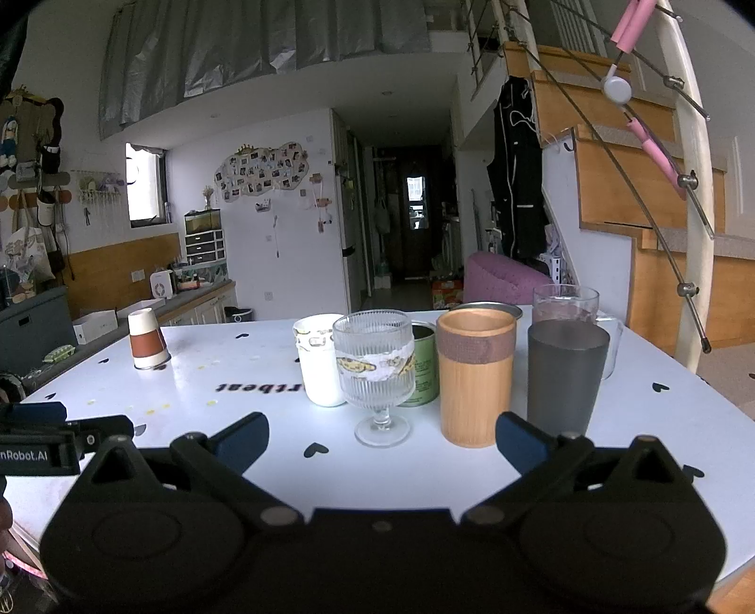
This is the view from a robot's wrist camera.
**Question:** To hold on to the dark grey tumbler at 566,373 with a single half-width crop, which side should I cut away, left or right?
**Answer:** Left

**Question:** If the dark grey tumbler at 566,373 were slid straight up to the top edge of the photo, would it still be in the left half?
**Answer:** No

